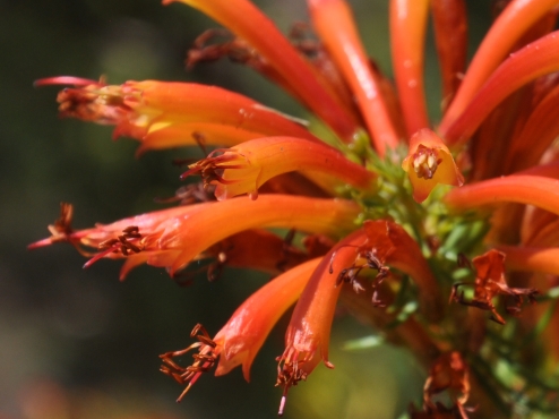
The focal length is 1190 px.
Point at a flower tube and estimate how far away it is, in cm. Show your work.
Pixel: (207, 228)
Endpoints: (31, 246), (357, 207)
Apparent span = √((357 − 31)² + (246 − 207)²) = 328 px
Real span ≈ 2.5 cm
Depth = focal length × real span ÷ apparent span = 1190 × 2.5 ÷ 328 = 9.1 cm
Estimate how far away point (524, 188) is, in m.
0.090
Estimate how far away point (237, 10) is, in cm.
10.0
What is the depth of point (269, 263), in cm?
9.9
